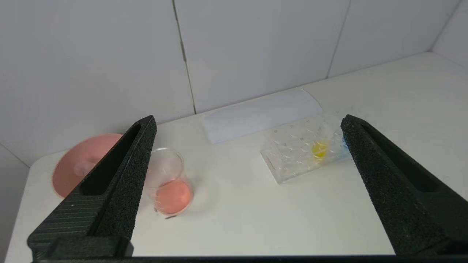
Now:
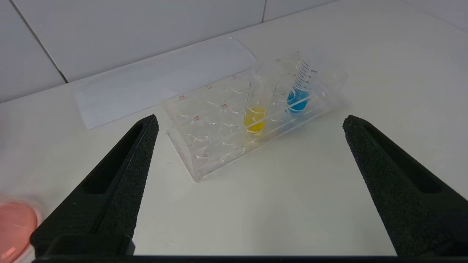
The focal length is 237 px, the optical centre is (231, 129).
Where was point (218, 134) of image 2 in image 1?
[297, 155]
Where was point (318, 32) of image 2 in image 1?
[372, 88]
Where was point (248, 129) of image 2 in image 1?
[314, 155]
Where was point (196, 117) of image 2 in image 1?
[284, 144]
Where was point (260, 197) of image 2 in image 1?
[319, 199]
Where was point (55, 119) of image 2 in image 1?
[192, 136]
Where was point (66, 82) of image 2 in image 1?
[195, 113]
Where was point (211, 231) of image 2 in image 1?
[287, 214]
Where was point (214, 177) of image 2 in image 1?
[290, 182]
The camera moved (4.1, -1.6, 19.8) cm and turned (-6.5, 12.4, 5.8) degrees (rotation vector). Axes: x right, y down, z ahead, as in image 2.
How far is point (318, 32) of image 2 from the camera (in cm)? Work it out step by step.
Same point in image 1: (372, 88)
Lens distortion: small
With the camera's turn undone = (372, 88) rotated by (6.5, -12.4, -5.8) degrees = (307, 54)
Shift in y = 54 - 32 = 22 px
Pixels from centre = 54 - 129 = -75 px
Depth = (focal length * move down - pixels from centre * move ahead) / shift = (237 * (-1.6) - (-75) * 19.8) / 22 = (-379.2 - (-1485)) / 22 = 1105.8 / 22 = 50.3 cm
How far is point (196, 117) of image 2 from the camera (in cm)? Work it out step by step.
Same point in image 1: (284, 144)
Lens distortion: small
With the camera's turn undone = (284, 144) rotated by (6.5, -12.4, -5.8) degrees = (232, 114)
Shift in x = 232 - 196 = 36 px
Pixels from centre = 232 - 231 = 1 px
Depth = (focal length * move right - pixels from centre * move ahead) / shift = (237 * 4.1 - 1 * 19.8) / 36 = (971.7 - 19.8) / 36 = 951.9 / 36 = 26.4 cm
